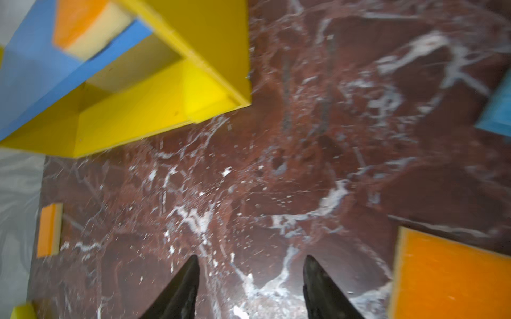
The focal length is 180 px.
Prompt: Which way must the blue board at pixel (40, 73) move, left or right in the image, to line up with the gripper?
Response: right

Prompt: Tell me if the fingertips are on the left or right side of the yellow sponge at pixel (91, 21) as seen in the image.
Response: right

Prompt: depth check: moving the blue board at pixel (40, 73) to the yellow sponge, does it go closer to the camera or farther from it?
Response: closer

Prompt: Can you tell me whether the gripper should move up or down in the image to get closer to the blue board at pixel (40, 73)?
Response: up

